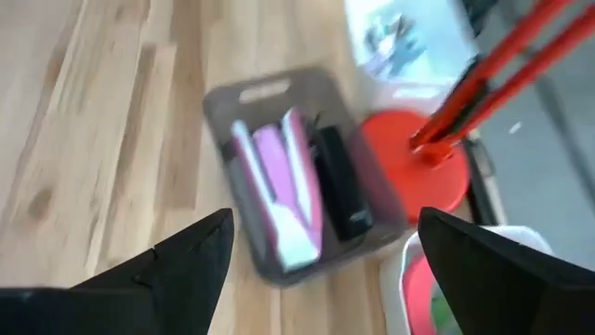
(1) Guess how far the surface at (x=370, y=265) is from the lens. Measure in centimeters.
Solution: 32.0 centimeters or so.
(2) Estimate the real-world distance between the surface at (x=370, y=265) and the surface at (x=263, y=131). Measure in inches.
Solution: I'd say 7.3 inches.
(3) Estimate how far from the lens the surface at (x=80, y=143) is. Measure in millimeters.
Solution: The surface at (x=80, y=143) sits about 332 millimeters away.
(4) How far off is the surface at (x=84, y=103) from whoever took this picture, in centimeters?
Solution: Approximately 35.0 centimeters.
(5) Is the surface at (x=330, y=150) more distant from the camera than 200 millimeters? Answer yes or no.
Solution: yes
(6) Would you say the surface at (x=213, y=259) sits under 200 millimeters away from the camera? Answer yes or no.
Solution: yes
